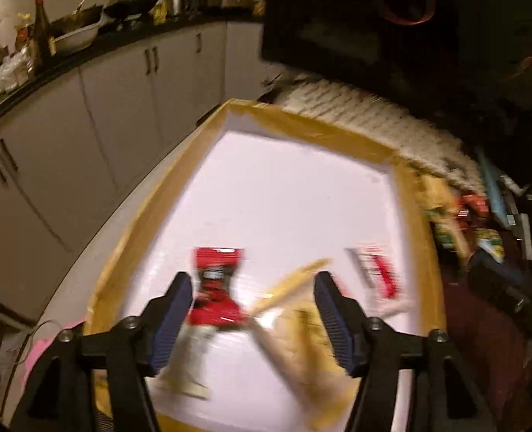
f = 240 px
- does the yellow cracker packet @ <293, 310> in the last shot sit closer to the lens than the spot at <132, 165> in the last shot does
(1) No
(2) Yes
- 2
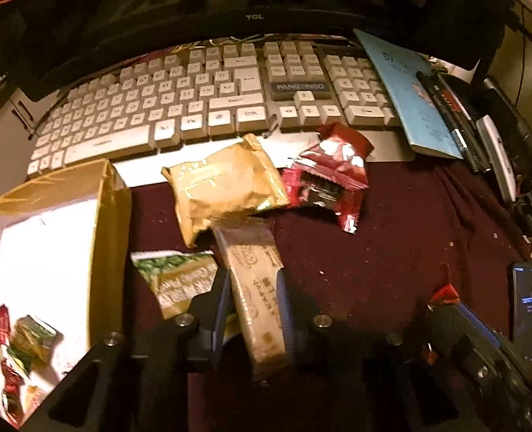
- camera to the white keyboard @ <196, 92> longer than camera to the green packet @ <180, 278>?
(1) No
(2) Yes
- 2
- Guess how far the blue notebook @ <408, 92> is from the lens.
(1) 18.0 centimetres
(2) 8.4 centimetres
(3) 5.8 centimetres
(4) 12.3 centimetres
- 1
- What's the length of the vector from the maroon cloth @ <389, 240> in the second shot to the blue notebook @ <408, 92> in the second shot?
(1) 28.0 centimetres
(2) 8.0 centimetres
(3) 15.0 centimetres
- 3
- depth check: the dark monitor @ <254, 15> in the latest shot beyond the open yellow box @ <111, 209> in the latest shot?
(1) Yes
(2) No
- 1
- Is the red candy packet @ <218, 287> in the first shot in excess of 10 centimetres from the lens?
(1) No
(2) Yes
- 2
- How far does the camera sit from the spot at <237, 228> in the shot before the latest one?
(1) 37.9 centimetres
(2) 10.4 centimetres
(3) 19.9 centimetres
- 3
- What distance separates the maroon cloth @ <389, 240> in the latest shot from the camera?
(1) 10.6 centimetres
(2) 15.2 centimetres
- 2
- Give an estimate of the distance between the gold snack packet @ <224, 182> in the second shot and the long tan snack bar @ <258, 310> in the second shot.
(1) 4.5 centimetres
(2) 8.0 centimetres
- 2
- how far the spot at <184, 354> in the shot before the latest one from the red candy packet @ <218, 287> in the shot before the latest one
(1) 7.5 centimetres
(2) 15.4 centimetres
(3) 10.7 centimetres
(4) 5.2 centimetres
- 4
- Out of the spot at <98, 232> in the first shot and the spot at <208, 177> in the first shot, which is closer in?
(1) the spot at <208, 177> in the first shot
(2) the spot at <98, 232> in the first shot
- 1
